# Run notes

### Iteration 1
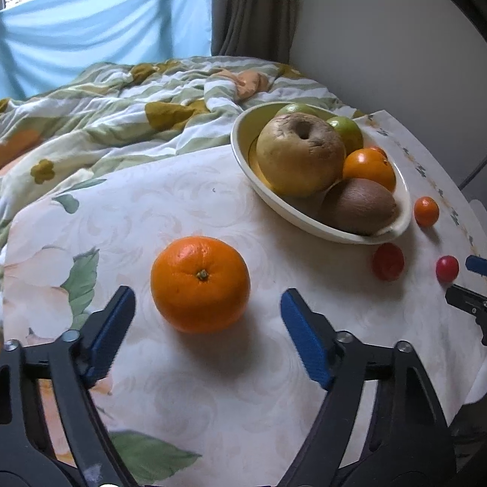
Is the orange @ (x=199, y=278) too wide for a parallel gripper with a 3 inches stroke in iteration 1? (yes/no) No
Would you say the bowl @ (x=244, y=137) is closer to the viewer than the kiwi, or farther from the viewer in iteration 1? Farther

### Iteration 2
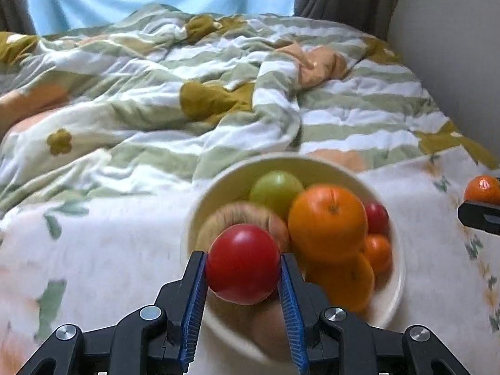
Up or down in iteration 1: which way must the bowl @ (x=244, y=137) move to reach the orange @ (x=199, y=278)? Down
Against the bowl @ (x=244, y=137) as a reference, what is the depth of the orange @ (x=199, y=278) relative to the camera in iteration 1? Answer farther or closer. Closer
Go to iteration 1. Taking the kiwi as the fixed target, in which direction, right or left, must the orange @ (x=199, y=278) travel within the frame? Right
